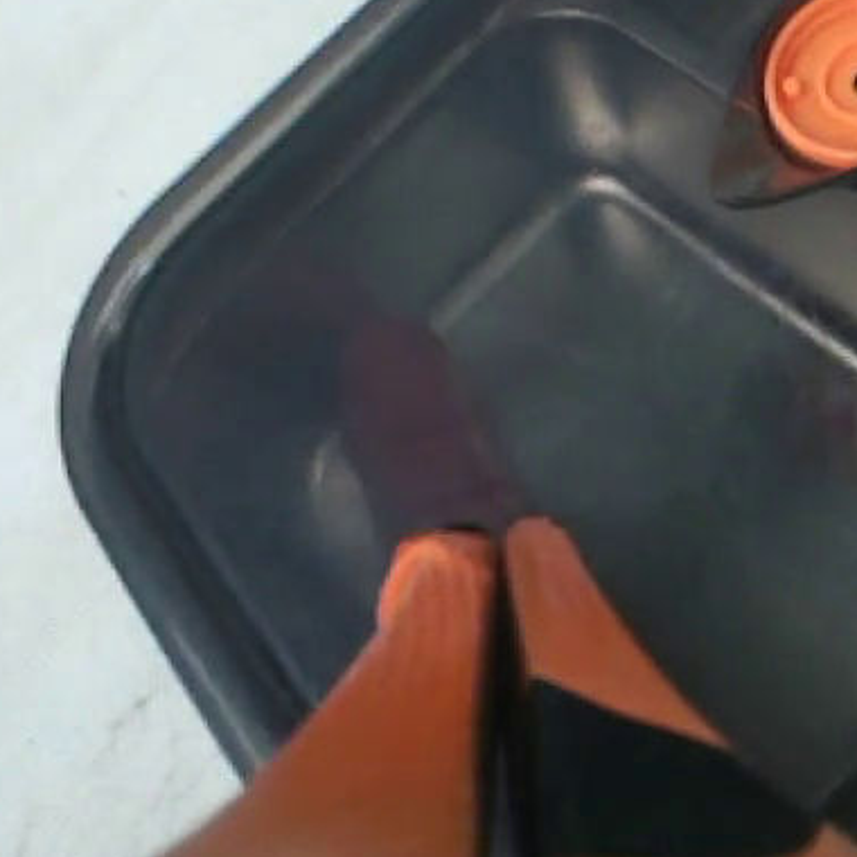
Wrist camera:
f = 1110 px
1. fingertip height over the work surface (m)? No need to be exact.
0.09
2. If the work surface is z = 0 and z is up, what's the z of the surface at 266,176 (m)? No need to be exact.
0.06
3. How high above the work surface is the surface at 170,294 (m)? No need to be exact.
0.06
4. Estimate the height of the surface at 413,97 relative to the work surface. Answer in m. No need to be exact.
0.06
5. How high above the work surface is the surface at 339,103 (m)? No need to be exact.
0.06
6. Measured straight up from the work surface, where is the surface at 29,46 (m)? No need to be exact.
0.00
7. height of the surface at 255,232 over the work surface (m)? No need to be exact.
0.06
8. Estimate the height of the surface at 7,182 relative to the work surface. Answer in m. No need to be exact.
0.00
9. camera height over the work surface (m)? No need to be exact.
0.21
